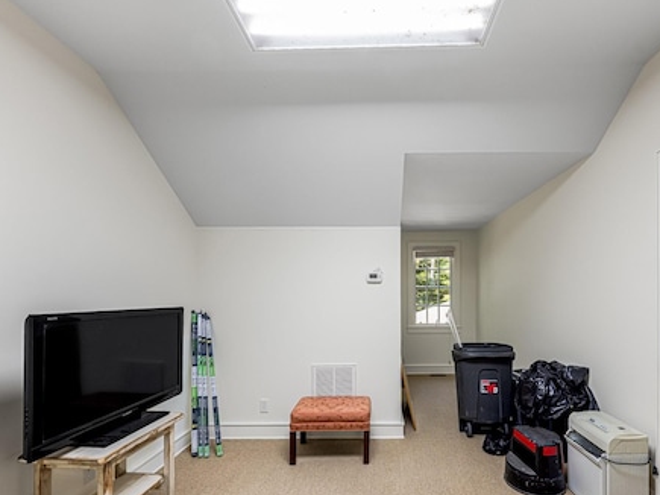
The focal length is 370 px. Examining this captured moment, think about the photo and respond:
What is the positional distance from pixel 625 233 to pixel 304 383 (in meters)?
2.71

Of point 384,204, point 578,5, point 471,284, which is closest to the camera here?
point 578,5

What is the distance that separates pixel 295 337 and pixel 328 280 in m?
0.60

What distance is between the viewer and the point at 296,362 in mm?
3271

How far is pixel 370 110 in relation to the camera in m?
2.52

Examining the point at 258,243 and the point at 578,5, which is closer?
the point at 578,5

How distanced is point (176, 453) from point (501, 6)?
3635 mm

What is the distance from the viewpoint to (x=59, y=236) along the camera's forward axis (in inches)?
84.1

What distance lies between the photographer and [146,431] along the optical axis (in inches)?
80.0

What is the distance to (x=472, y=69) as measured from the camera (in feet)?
7.00

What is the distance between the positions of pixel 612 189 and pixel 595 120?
48cm

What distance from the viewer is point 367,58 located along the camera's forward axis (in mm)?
2132

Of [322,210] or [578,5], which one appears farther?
[322,210]

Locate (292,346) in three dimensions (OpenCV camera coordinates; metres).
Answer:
(-0.30, 0.91, 3.29)

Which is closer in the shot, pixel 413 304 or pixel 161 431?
pixel 161 431

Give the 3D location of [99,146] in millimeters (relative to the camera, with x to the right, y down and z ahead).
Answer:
(-1316, -569, 2480)

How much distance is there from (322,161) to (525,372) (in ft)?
7.60

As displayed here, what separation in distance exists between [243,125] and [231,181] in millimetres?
533

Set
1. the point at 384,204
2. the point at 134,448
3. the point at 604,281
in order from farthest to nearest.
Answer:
the point at 384,204 > the point at 604,281 > the point at 134,448

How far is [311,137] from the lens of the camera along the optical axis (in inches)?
108

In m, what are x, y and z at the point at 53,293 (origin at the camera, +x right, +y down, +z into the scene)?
(-1.35, 0.25, 2.07)

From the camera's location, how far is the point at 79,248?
88.6 inches

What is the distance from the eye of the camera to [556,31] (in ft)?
5.83
